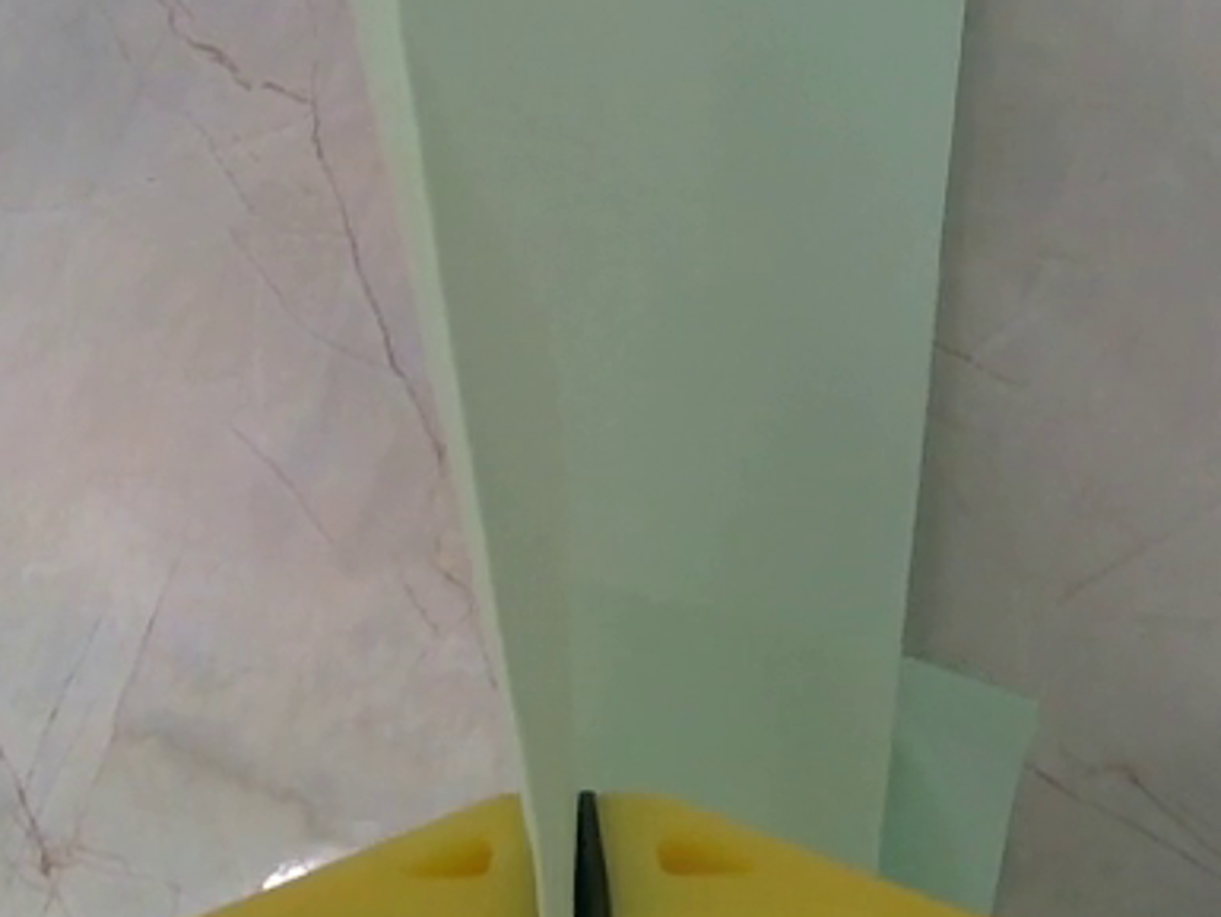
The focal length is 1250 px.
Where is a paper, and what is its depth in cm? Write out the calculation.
Location: (965, 731)
Opposite edges: (894, 773), (1011, 800)
Apparent span = √((1011 − 894)² + (800 − 773)²) = 120 px
Real span ≈ 1.0 cm
Distance from the camera = focal length × real span ÷ apparent span = 1250 × 1.0 ÷ 120 = 10.4 cm
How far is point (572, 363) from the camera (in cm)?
14.3
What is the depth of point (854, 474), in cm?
12.7
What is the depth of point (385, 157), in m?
0.166
